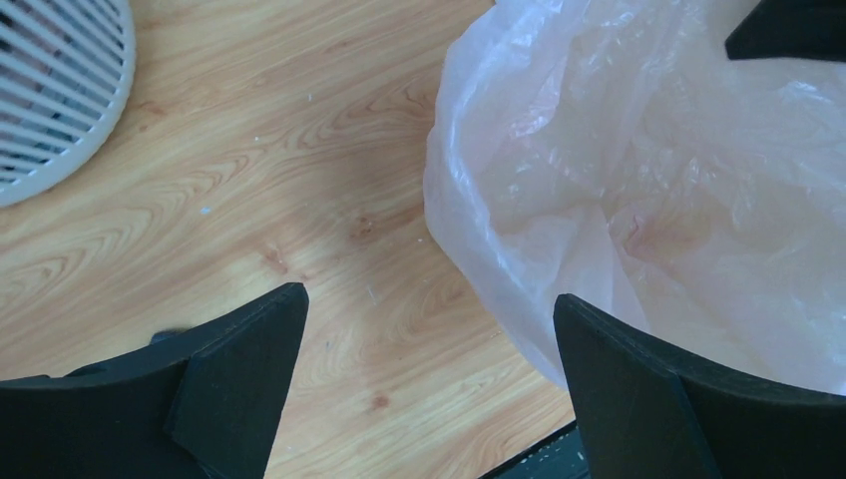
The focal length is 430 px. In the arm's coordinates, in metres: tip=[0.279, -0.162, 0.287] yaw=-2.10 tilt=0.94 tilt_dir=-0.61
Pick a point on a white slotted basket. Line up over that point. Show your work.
White slotted basket: pixel (66, 37)
Going straight down, the gripper lands at: (402, 280)
Error right in the image ≈ -0.231 m
Error up in the image ≈ 0.160 m
Image right, in the arm's axes = (cos(yaw), sin(yaw)) = (cos(-2.10), sin(-2.10)) = (-0.505, -0.863)
Image up, in the arm's axes = (-sin(yaw), cos(yaw)) = (0.863, -0.505)
Move = error right × image right + error up × image up = -0.231 × (-0.505, -0.863) + 0.160 × (0.863, -0.505) = (0.255, 0.119) m
Goal = tip + move = (0.279, -0.162) + (0.255, 0.119) = (0.534, -0.043) m
Distance to move = √(0.255² + 0.119²) = 0.281 m
Already lined up (within 0.02 m)? 0.281 ≥ 0.02, so no
